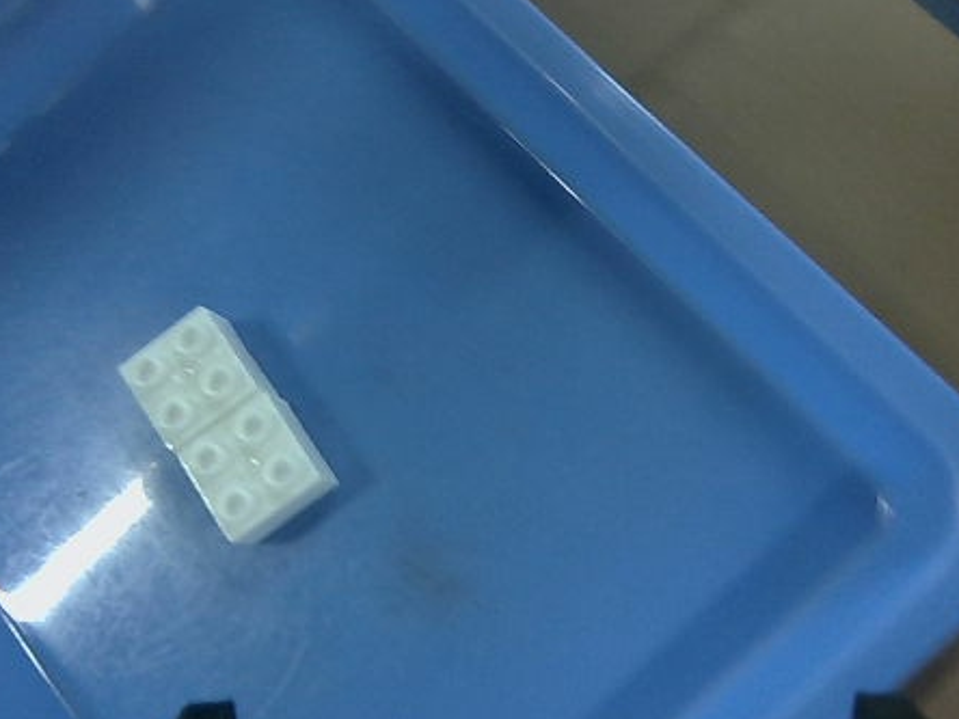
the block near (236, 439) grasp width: 0.04 metres
